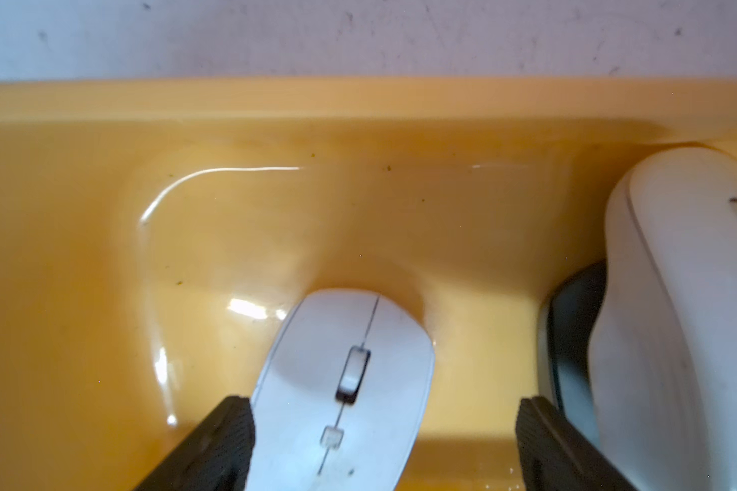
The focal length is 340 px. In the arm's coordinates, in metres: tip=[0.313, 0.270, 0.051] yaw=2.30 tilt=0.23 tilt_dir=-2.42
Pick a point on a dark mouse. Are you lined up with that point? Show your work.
Dark mouse: pixel (569, 341)
Spot straight below the gripper: (399, 378)
Gap right in the image ≈ 0.057 m
Gap up in the image ≈ 0.010 m
Image right, in the arm's axes = (cos(yaw), sin(yaw)) = (cos(2.30), sin(2.30)) = (-0.666, 0.746)
Image up, in the arm's axes = (-sin(yaw), cos(yaw)) = (-0.746, -0.666)
Move = gap right × image right + gap up × image up = 0.057 × (-0.666, 0.746) + 0.010 × (-0.746, -0.666) = (-0.045, 0.036) m
New position = tip + move = (0.313, 0.270) + (-0.045, 0.036) = (0.268, 0.306) m
Length of the move = √((-0.045)² + 0.036²) = 0.058 m
Lined up (within 0.02 m)? 0.058 ≥ 0.02, so no
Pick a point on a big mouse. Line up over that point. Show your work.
Big mouse: pixel (708, 341)
Spot straight below the gripper: (399, 378)
Gap right in the image ≈ 0.071 m
Gap up in the image ≈ 0.030 m
Image right, in the arm's axes = (cos(yaw), sin(yaw)) = (cos(2.30), sin(2.30)) = (-0.666, 0.746)
Image up, in the arm's axes = (-sin(yaw), cos(yaw)) = (-0.746, -0.666)
Move = gap right × image right + gap up × image up = 0.071 × (-0.666, 0.746) + 0.030 × (-0.746, -0.666) = (-0.070, 0.033) m
New position = tip + move = (0.313, 0.270) + (-0.070, 0.033) = (0.243, 0.303) m
Length of the move = √((-0.070)² + 0.033²) = 0.077 m
Already lined up (within 0.02 m)? 0.077 ≥ 0.02, so no
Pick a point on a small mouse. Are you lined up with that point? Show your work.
Small mouse: pixel (344, 394)
Spot straight below the gripper: (399, 378)
Gap right in the image ≈ -0.018 m
Gap up in the image ≈ -0.004 m
Image right, in the arm's axes = (cos(yaw), sin(yaw)) = (cos(2.30), sin(2.30)) = (-0.666, 0.746)
Image up, in the arm's axes = (-sin(yaw), cos(yaw)) = (-0.746, -0.666)
Move = gap right × image right + gap up × image up = -0.018 × (-0.666, 0.746) + (-0.004) × (-0.746, -0.666) = (0.015, -0.011) m
New position = tip + move = (0.313, 0.270) + (0.015, -0.011) = (0.328, 0.259) m
Length of the move = √(0.015² + (-0.011)²) = 0.019 m
Lined up (within 0.02 m)? 0.019 < 0.02, so yes
